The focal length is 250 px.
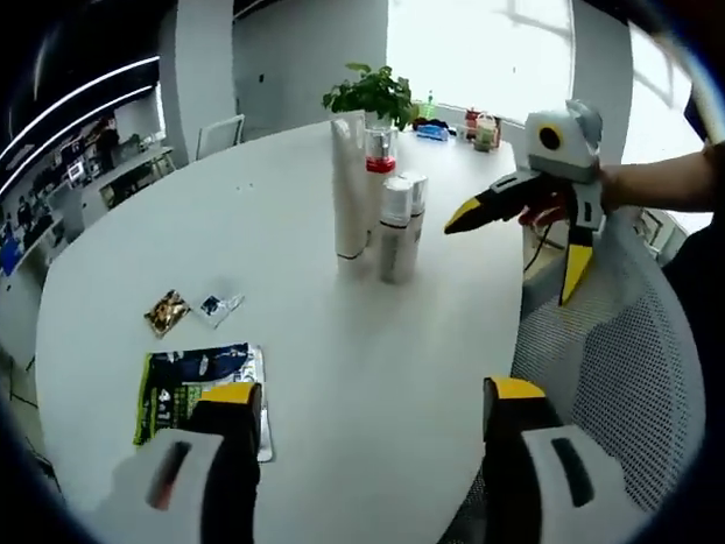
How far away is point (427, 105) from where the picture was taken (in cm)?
138.5

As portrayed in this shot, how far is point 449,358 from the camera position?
222 millimetres

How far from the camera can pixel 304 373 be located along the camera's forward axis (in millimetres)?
209

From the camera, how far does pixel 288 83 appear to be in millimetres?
2295

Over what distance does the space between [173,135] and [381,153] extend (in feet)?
10.159

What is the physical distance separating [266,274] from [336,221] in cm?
12.4

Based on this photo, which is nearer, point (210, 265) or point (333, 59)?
point (210, 265)

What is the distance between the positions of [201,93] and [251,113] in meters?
1.156

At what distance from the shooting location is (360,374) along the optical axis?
21.0 cm

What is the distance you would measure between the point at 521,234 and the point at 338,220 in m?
0.366

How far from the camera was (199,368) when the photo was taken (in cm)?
19.4

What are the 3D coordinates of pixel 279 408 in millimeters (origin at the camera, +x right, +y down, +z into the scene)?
(-72, 118, 181)

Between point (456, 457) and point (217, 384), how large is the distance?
22.0cm

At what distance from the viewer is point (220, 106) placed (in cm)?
201.0

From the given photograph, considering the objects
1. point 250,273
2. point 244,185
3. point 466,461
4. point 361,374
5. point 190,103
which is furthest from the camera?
point 190,103

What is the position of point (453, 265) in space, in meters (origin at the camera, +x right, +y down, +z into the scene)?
(0.127, -0.010, 0.327)

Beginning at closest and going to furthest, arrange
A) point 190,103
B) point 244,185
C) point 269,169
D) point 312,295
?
point 312,295 < point 244,185 < point 269,169 < point 190,103

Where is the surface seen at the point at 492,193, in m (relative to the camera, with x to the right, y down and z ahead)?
(0.132, -0.079, 0.216)

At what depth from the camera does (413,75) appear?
1794 mm

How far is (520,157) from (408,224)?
7.445 ft

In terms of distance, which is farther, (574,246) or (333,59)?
(333,59)

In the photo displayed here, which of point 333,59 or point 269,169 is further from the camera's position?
point 333,59

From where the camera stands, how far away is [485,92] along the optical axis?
158.8 centimetres
